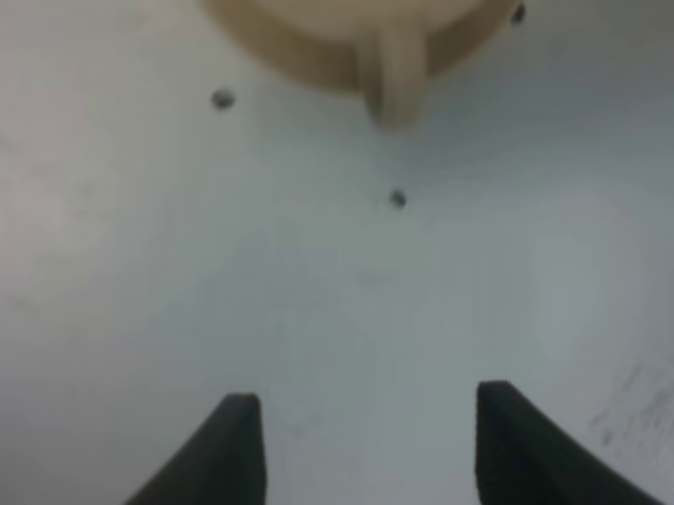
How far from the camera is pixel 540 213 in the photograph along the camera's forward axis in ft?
0.720

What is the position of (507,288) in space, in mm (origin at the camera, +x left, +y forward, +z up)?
(-62, 228, -12)

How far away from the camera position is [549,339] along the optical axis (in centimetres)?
23.9

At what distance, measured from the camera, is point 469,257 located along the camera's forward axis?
222 millimetres

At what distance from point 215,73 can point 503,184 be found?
100 mm

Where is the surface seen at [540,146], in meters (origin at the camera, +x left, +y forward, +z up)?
(-0.068, 0.211, 0.036)

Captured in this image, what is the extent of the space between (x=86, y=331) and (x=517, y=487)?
0.173 meters

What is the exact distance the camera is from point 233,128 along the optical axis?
0.647 feet

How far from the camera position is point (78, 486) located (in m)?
0.241

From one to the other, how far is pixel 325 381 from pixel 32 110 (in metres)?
0.132

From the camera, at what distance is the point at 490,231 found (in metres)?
0.219

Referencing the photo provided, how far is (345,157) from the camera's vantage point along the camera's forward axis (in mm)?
205

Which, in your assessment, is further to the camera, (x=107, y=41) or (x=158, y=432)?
(x=158, y=432)

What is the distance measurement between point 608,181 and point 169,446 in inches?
7.21

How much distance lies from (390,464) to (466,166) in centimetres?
12.1

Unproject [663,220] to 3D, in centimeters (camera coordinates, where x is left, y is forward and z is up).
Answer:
(-11.7, 22.8, 1.3)

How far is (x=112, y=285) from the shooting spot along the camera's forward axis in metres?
0.212

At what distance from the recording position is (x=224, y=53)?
18.9cm

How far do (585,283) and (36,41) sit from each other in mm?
197
